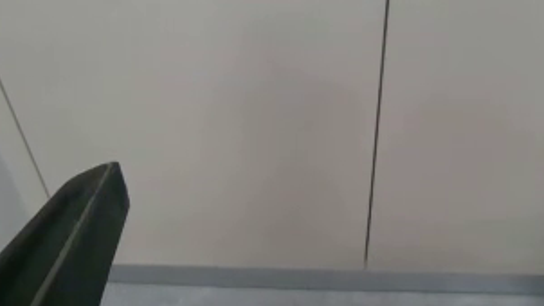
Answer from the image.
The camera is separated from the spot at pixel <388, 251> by 80cm.
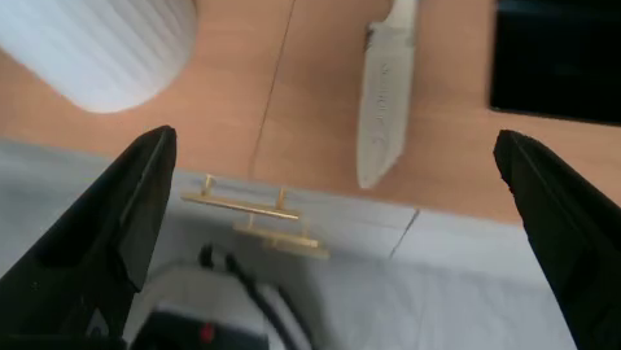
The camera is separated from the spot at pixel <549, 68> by 38cm.
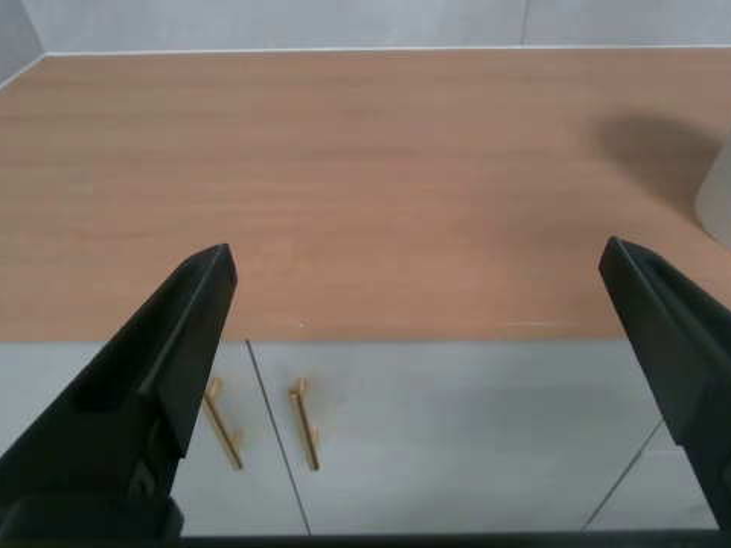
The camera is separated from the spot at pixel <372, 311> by 39cm.
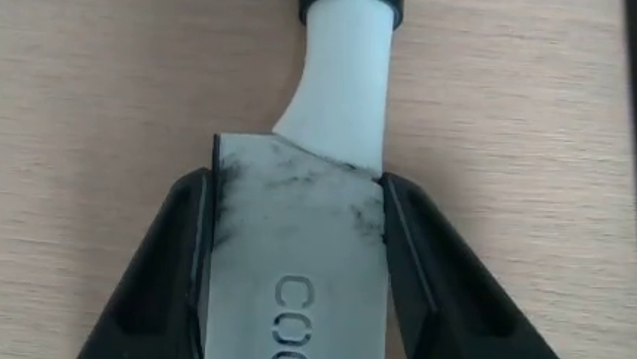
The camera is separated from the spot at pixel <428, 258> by 10cm.
